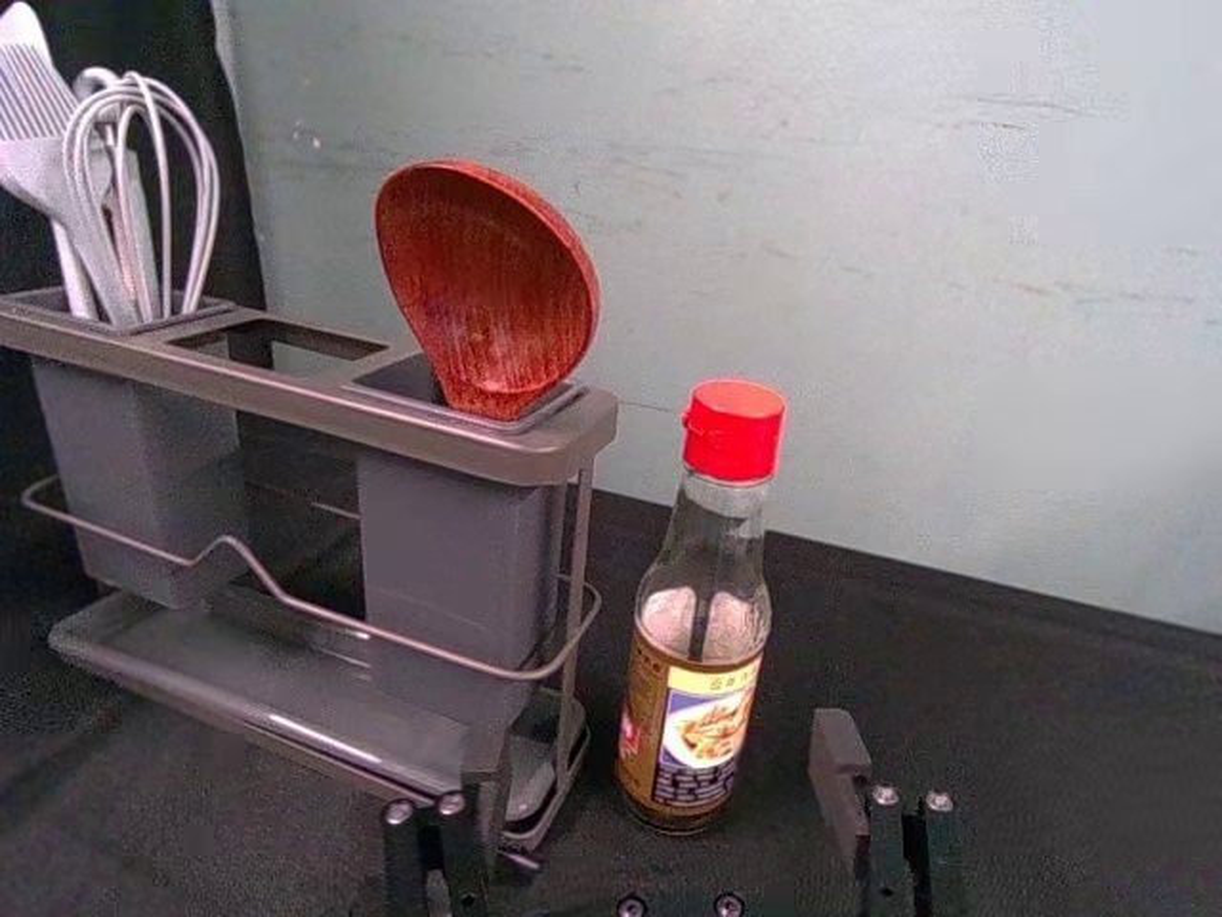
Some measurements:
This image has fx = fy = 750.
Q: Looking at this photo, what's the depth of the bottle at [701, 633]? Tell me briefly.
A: 9.6 in from the camera.
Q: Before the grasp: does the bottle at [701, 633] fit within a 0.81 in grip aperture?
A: No.
